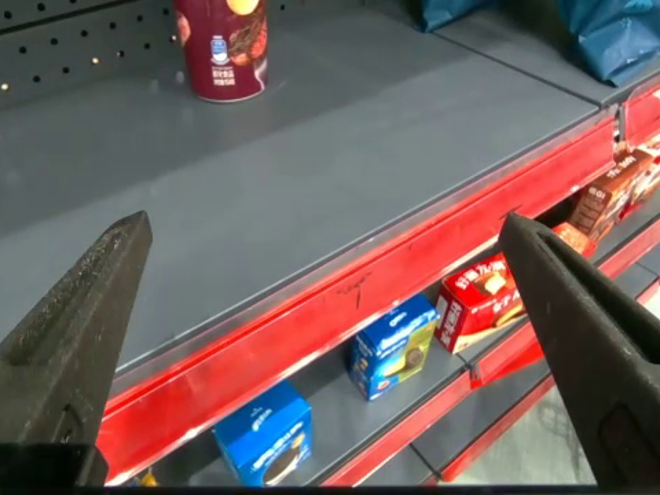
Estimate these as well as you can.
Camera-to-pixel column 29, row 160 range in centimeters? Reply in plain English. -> 28.3 cm or so.
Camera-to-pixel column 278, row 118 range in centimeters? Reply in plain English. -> 32.1 cm or so.
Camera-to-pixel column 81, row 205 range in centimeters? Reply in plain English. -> 25.5 cm or so.
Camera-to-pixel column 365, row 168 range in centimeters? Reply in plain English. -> 29.0 cm or so.
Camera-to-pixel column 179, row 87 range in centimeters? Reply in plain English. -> 34.4 cm or so.
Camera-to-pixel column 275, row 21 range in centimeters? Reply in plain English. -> 42.1 cm or so.
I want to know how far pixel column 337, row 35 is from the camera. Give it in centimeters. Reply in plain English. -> It's roughly 41.6 cm from the lens.
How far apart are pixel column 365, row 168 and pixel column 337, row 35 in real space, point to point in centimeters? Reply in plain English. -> Estimated: 19.1 cm.
